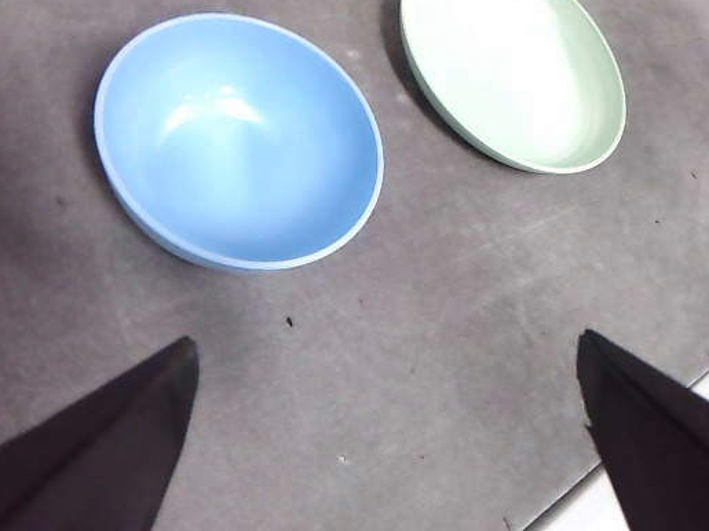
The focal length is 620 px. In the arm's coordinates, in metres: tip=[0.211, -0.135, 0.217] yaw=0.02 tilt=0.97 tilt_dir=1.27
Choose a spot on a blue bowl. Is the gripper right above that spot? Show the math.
Blue bowl: pixel (240, 152)
Going straight down, the gripper lands at: (209, 479)
Offset right in the image ≈ -0.011 m, after correcting for the viewing angle (in raw pixels, the point is right of the landing spot)
Offset up in the image ≈ 0.162 m
Image right, in the arm's axes = (cos(yaw), sin(yaw)) = (cos(0.02), sin(0.02)) = (1.000, 0.020)
Image up, in the arm's axes = (-sin(yaw), cos(yaw)) = (-0.020, 1.000)
Move = offset right × image right + offset up × image up = -0.011 × (1.000, 0.020) + 0.162 × (-0.020, 1.000) = (-0.014, 0.162) m
New position = tip + move = (0.211, -0.135) + (-0.014, 0.162) = (0.197, 0.027) m
Distance to move = √((-0.014)² + 0.162²) = 0.163 m
Lined up (within 0.02 m)? 0.163 ≥ 0.02, so no
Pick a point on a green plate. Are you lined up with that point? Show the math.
Green plate: pixel (512, 62)
Going straight down, the gripper lands at: (209, 479)
Offset right in the image ≈ 0.186 m
Offset up in the image ≈ 0.306 m
Image right, in the arm's axes = (cos(yaw), sin(yaw)) = (cos(0.02), sin(0.02)) = (1.000, 0.020)
Image up, in the arm's axes = (-sin(yaw), cos(yaw)) = (-0.020, 1.000)
Move = offset right × image right + offset up × image up = 0.186 × (1.000, 0.020) + 0.306 × (-0.020, 1.000) = (0.180, 0.310) m
New position = tip + move = (0.211, -0.135) + (0.180, 0.310) = (0.391, 0.175) m
Distance to move = √(0.180² + 0.310²) = 0.358 m
Lined up (within 0.02 m)? 0.358 ≥ 0.02, so no
